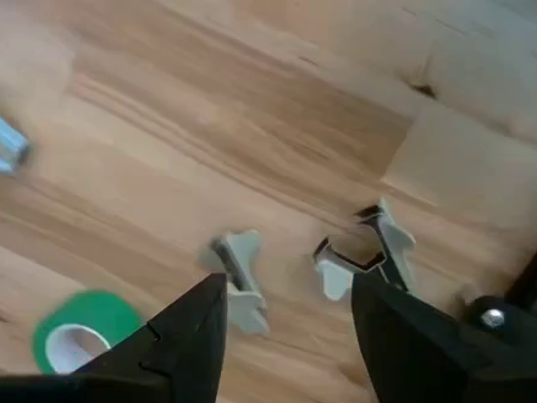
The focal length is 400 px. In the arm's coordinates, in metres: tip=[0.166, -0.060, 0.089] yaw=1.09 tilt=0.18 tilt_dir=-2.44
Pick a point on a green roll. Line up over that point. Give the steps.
Green roll: at (94, 321)
Where the gripper would land: (310, 197)
Gap right in the image ≈ -0.120 m
Gap up in the image ≈ -0.071 m
Image right, in the arm's axes = (cos(yaw), sin(yaw)) = (cos(1.09), sin(1.09)) = (0.462, 0.887)
Image up, in the arm's axes = (-sin(yaw), cos(yaw)) = (-0.887, 0.462)
Move = gap right × image right + gap up × image up = -0.120 × (0.462, 0.887) + (-0.071) × (-0.887, 0.462) = (0.008, -0.139) m
Goal = tip + move = (0.166, -0.060) + (0.008, -0.139) = (0.174, -0.199) m
Length of the move = √(0.008² + (-0.139)²) = 0.139 m
Lined up to begin with (within 0.02 m)? 0.139 ≥ 0.02, so no
